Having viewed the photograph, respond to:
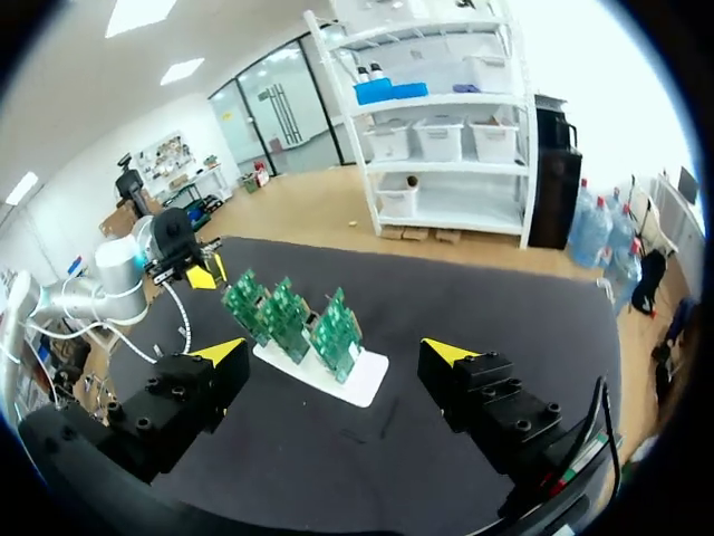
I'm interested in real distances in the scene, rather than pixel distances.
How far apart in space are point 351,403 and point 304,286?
270 mm

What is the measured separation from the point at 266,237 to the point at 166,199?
242.4cm

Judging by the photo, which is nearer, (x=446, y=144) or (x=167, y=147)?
(x=446, y=144)

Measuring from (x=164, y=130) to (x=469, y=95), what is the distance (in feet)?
14.498

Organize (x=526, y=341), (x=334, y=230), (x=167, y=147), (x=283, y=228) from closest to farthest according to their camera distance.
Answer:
(x=526, y=341) → (x=334, y=230) → (x=283, y=228) → (x=167, y=147)

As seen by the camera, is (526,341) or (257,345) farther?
(257,345)

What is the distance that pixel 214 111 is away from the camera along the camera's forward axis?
11.609 ft

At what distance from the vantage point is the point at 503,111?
1066 millimetres

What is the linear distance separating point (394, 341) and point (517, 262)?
1.329m

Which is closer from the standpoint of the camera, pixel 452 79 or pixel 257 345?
pixel 257 345

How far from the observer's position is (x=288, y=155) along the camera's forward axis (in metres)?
3.763

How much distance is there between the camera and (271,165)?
13.196 ft

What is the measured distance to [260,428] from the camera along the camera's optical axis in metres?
0.266

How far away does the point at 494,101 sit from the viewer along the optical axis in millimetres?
799

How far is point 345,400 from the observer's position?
0.280m

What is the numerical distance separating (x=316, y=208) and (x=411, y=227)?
1.186 m

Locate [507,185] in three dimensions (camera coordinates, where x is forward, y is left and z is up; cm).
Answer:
(140.1, -124.3, 56.5)

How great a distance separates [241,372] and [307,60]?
371.7cm

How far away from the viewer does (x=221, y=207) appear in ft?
12.398

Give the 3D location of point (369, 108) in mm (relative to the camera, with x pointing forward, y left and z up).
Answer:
(1159, -158, 881)

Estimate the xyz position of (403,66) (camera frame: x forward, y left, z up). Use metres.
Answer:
(1.144, -0.407, 1.306)

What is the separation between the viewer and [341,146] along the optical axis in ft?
10.581

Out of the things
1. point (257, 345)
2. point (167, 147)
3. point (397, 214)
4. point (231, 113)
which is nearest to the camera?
point (257, 345)
